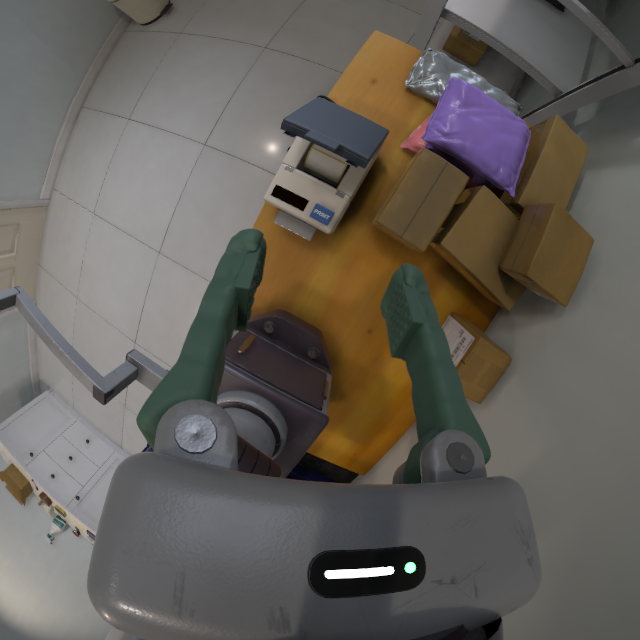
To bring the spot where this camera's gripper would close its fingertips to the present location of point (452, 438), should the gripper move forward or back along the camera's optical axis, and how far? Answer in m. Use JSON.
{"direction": "back", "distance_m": 0.067}

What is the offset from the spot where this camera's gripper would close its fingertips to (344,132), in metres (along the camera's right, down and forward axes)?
(0.028, -0.224, 0.187)

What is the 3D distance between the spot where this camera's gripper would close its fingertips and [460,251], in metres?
0.354

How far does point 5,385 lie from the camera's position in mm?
1355

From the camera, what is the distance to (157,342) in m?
1.497

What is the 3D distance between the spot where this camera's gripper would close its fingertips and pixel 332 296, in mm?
419

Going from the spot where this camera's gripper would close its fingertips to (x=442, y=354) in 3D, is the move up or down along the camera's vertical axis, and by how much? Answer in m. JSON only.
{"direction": "down", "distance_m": 0.034}

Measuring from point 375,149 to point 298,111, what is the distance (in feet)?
0.385

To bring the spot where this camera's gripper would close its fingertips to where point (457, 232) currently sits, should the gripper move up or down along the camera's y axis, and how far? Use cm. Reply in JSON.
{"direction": "up", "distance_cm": 11.3}

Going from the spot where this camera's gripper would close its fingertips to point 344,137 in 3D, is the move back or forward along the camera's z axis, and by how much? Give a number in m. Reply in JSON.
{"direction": "forward", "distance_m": 0.182}

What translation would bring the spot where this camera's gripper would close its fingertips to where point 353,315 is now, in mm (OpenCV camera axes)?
(62, 13, 426)

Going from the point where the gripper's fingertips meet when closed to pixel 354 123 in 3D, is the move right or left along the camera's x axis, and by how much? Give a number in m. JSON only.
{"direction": "right", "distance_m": 0.045}

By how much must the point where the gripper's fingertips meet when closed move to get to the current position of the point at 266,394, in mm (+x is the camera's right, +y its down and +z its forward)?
(-77, 124, 248)

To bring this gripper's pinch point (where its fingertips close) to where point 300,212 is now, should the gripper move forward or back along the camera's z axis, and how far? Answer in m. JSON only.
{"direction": "forward", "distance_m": 0.291}

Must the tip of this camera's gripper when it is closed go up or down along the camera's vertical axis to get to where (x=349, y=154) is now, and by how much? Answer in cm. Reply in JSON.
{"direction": "up", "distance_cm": 18.3}

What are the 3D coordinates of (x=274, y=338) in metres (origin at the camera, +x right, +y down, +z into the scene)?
(-0.086, 0.035, 0.540)

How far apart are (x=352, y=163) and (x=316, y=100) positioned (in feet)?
0.462

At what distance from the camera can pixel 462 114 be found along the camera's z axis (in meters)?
0.327

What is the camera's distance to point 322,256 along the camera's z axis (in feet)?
1.740

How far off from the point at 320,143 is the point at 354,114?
0.118 m
